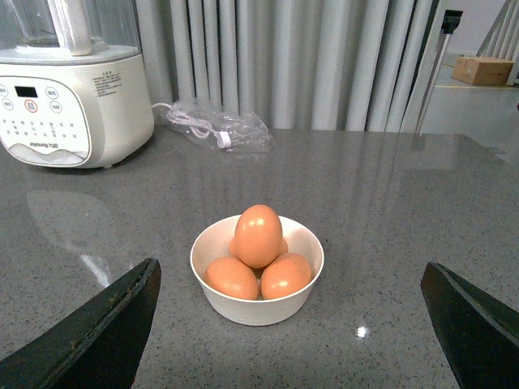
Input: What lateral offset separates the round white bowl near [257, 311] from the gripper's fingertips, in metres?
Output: 0.010 m to the left or so.
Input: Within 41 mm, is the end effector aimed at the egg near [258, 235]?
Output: no
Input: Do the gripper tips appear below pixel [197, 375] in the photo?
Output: No.
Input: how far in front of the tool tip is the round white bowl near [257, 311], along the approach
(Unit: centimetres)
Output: 10.0 cm forward.
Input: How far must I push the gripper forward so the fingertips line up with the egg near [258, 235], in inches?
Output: It's 5.8 in.
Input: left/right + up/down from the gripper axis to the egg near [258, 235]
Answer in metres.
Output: Go 0.010 m to the left and 0.096 m down.
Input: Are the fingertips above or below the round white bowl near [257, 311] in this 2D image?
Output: The fingertips appear above the round white bowl near [257, 311] in the 2D image.
